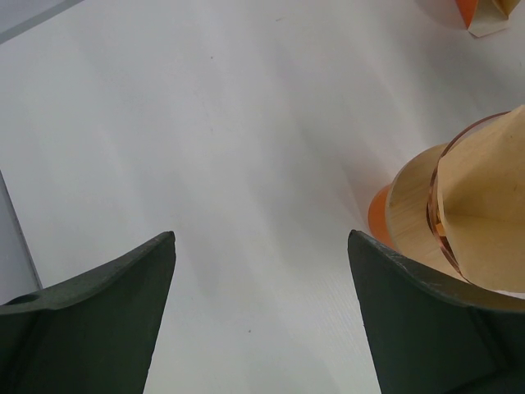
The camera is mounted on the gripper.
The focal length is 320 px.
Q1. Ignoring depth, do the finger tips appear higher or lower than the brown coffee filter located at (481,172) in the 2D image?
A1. Lower.

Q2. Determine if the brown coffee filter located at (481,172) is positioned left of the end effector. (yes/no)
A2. No.

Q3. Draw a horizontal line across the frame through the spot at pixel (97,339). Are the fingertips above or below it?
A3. Above.

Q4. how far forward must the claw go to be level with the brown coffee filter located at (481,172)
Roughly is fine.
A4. 3in.

